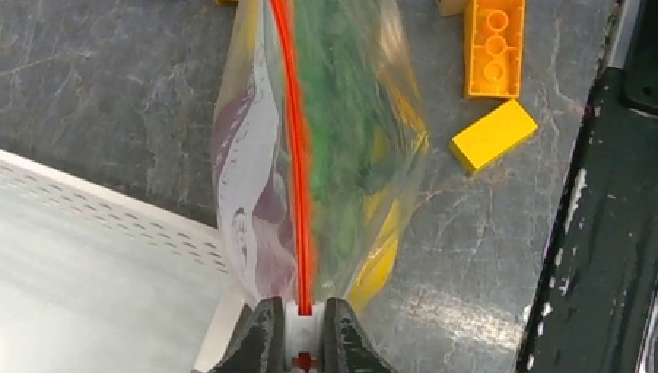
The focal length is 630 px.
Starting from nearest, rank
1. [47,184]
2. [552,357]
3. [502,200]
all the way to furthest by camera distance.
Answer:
[47,184], [552,357], [502,200]

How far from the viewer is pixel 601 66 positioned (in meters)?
0.435

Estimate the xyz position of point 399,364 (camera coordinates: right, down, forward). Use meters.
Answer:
(0.040, 0.104, 0.361)

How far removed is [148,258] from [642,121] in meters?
0.325

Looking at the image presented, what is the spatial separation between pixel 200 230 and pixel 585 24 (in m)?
0.303

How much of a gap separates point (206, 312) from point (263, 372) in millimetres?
285

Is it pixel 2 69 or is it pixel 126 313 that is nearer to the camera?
pixel 126 313

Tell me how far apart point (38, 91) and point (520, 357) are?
355 mm

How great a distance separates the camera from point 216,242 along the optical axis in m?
0.304

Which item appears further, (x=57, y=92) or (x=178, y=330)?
(x=57, y=92)

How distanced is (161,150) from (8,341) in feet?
0.489

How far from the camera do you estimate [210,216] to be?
15.49 inches

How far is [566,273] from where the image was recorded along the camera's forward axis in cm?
37.8

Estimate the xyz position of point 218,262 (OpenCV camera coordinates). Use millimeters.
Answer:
(-61, 42, 340)

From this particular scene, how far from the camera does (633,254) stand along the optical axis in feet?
1.251

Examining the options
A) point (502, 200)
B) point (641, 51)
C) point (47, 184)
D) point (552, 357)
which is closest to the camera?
point (47, 184)

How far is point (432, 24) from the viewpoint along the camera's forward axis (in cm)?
44.1

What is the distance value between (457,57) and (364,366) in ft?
1.189

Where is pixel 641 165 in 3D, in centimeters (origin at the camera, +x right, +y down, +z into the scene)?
(19.6, -1.3, 40.2)

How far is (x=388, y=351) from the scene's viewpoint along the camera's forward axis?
14.31 inches

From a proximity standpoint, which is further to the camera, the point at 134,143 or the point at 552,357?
the point at 134,143

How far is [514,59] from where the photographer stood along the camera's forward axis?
407 mm

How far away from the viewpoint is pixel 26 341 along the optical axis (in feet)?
1.197
